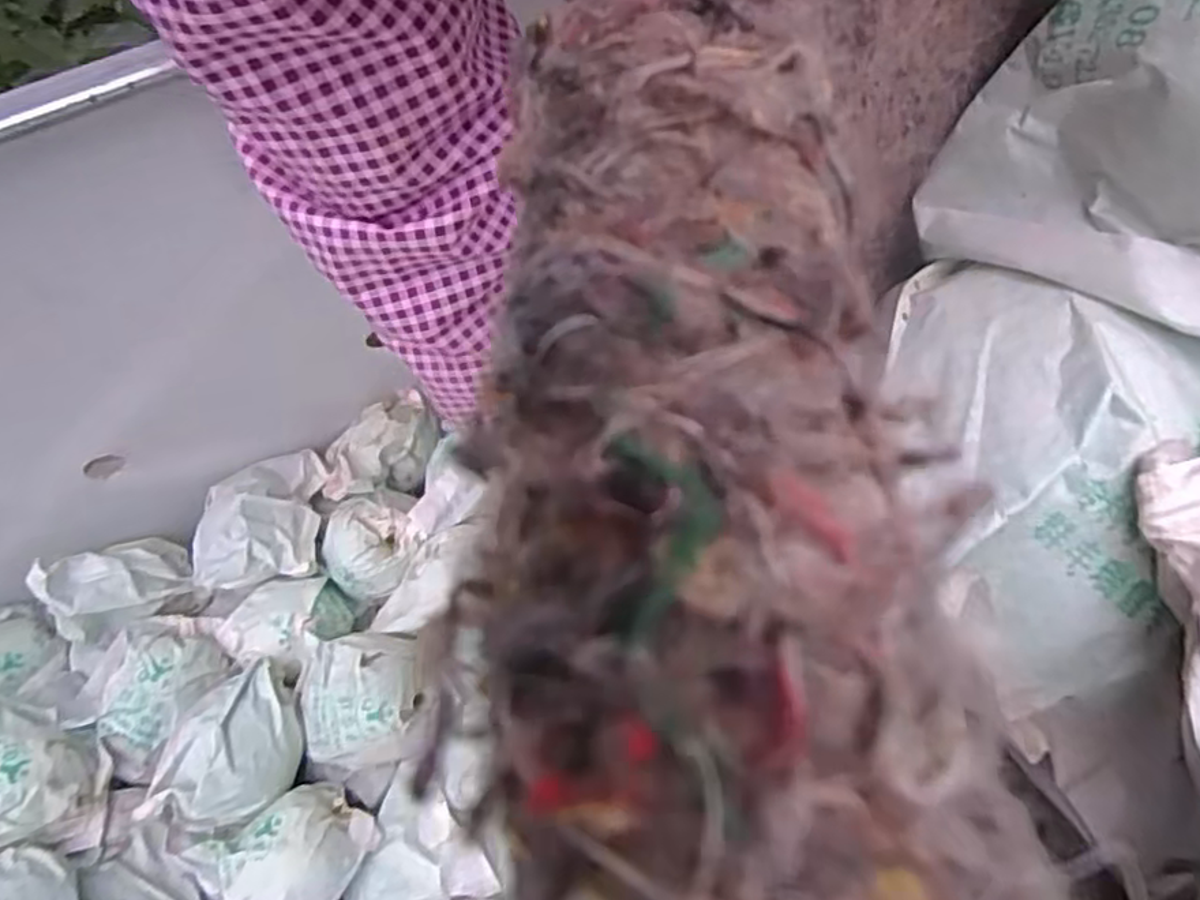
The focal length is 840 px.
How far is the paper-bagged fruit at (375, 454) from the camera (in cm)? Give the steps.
Edge pixels: (327, 447), (436, 447)
True span ≈ 9.2 cm
Apparent span = 436 - 327 = 109 px
Depth = focal length · true span / apparent span = 840 · 9.2 / 109 = 70.9 cm
